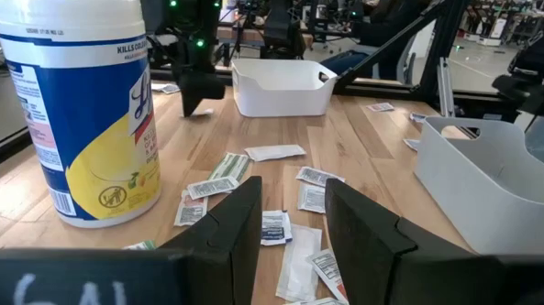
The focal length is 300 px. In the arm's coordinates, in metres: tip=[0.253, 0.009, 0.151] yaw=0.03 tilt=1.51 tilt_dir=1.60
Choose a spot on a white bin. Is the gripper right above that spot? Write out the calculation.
White bin: at (495, 190)
Going straight down, the gripper lands: below the picture
Offset right in the picture ≈ 0.199 m
Offset up in the picture ≈ 0.139 m
Picture right, in the arm's axes = (cos(yaw), sin(yaw)) = (cos(0.03), sin(0.03)) = (1.000, 0.030)
Picture up, in the arm's axes = (-sin(yaw), cos(yaw)) = (-0.030, 1.000)
Move = offset right × picture right + offset up × picture up = 0.199 × (1.000, 0.030) + 0.139 × (-0.030, 1.000) = (0.195, 0.145) m
New position = tip + move = (0.253, 0.009) + (0.195, 0.145) = (0.448, 0.154) m
Distance to move = √(0.195² + 0.145²) = 0.243 m
Lined up (within 0.02 m)? 0.243 ≥ 0.02, so no
